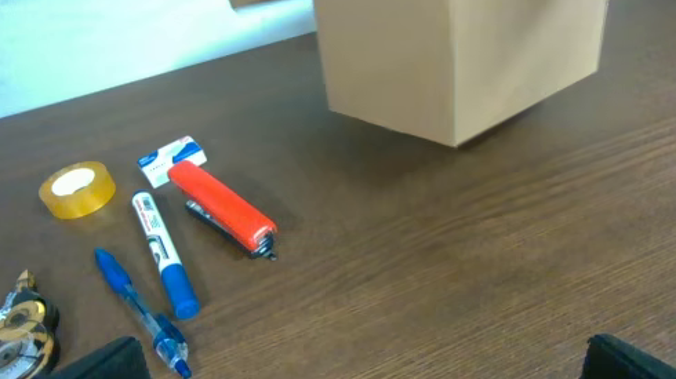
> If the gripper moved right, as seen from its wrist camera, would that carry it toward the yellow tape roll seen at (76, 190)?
no
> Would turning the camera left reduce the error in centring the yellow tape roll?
yes
